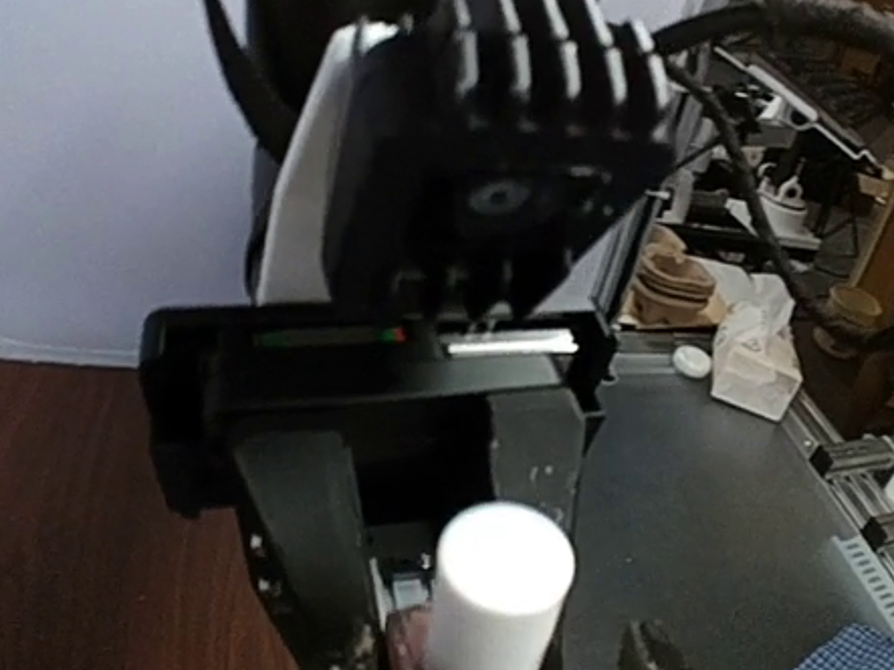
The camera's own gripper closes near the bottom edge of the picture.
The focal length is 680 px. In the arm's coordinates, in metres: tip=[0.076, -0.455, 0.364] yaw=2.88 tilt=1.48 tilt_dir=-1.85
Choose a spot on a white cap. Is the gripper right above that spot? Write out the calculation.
White cap: pixel (503, 582)
Going straight down, the gripper lands at: (499, 653)
Offset right in the picture ~ -0.005 m
Offset up in the picture ~ -0.009 m (as if seen from straight overhead; perspective puts the point's pixel above the landing spot)
Picture right, in the arm's axes = (cos(yaw), sin(yaw)) = (cos(2.88), sin(2.88)) = (-0.966, 0.259)
Picture up, in the arm's axes = (-sin(yaw), cos(yaw)) = (-0.259, -0.966)
Move = offset right * picture right + offset up * picture up = -0.005 * (-0.966, 0.259) + (-0.009) * (-0.259, -0.966) = (0.007, 0.007) m
New position = tip + move = (0.076, -0.455) + (0.007, 0.007) = (0.083, -0.448) m
Length of the move = sqrt(0.007**2 + 0.007**2) = 0.010 m
Lined up (within 0.02 m)? 0.010 < 0.02, so yes
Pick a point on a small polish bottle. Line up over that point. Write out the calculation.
Small polish bottle: pixel (467, 652)
Going straight down, the gripper lands at: (499, 653)
Offset right in the picture ~ -0.007 m
Offset up in the picture ~ -0.011 m
Picture right, in the arm's axes = (cos(yaw), sin(yaw)) = (cos(2.88), sin(2.88)) = (-0.966, 0.259)
Picture up, in the arm's axes = (-sin(yaw), cos(yaw)) = (-0.259, -0.966)
Move = offset right * picture right + offset up * picture up = -0.007 * (-0.966, 0.259) + (-0.011) * (-0.259, -0.966) = (0.010, 0.009) m
New position = tip + move = (0.076, -0.455) + (0.010, 0.009) = (0.086, -0.446) m
Length of the move = sqrt(0.010**2 + 0.009**2) = 0.013 m
Lined up before moving (within 0.02 m)? 0.013 < 0.02, so yes
